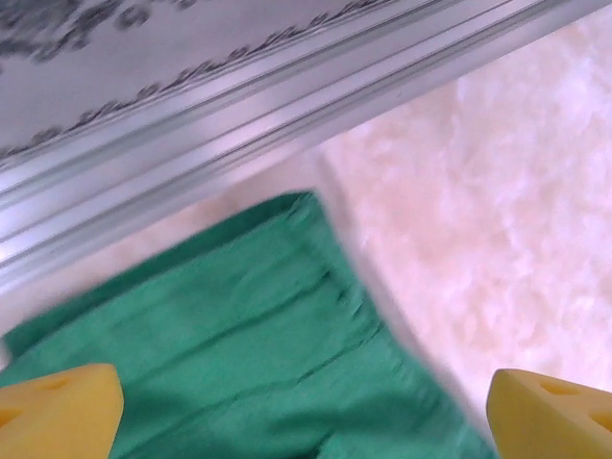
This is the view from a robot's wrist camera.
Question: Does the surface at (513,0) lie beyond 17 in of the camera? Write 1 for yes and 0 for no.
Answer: 0

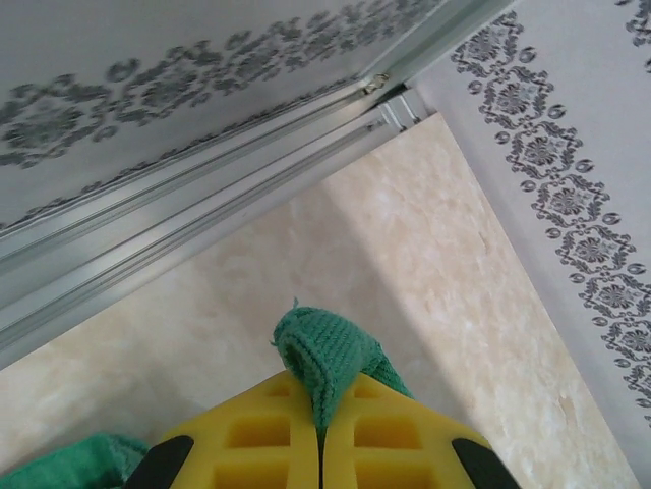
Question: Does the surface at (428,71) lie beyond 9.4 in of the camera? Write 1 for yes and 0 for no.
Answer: 1

